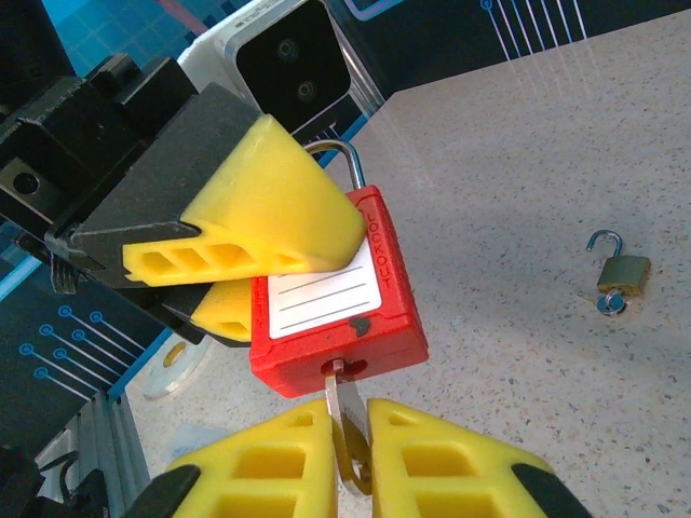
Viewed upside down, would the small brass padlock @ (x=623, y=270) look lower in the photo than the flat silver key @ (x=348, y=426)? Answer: yes
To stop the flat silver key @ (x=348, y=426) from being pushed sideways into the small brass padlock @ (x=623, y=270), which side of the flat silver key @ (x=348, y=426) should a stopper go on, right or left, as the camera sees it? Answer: right
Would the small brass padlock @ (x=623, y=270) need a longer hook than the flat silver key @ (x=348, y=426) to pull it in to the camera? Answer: yes
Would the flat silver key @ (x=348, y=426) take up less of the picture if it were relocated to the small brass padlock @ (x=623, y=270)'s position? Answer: yes
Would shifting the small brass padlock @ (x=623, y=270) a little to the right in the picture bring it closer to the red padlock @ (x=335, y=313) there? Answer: no
